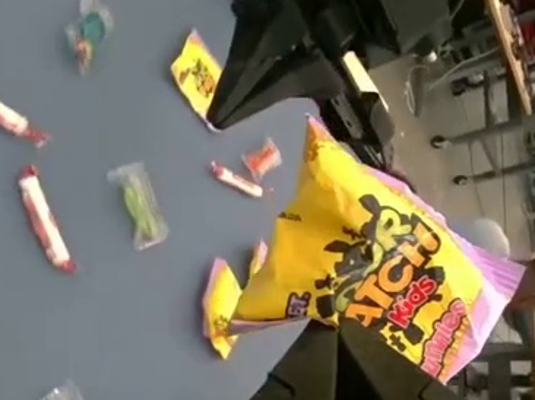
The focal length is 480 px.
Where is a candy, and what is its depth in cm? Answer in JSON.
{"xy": [43, 221], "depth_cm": 33.0}
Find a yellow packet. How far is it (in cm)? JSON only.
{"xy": [370, 264], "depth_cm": 10.6}
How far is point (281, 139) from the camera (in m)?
0.59
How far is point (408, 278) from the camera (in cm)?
11.2
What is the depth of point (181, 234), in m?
0.44
